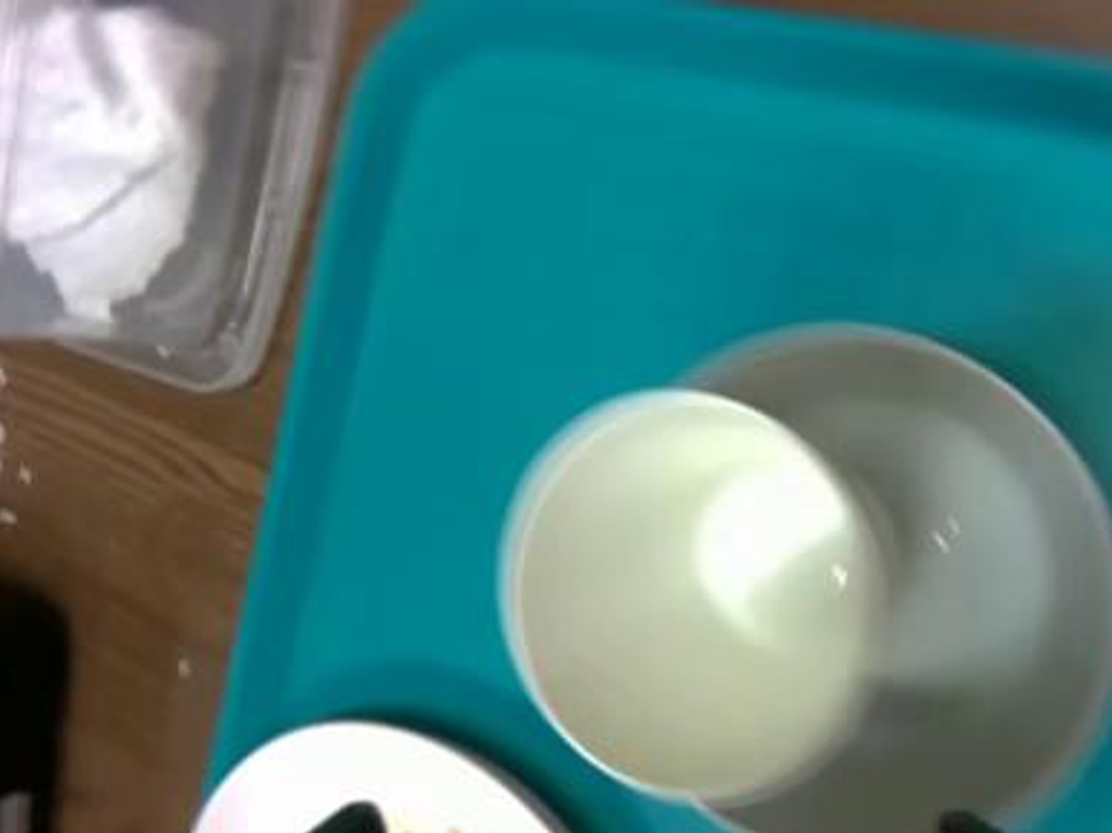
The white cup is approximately 7.5 centimetres in width.
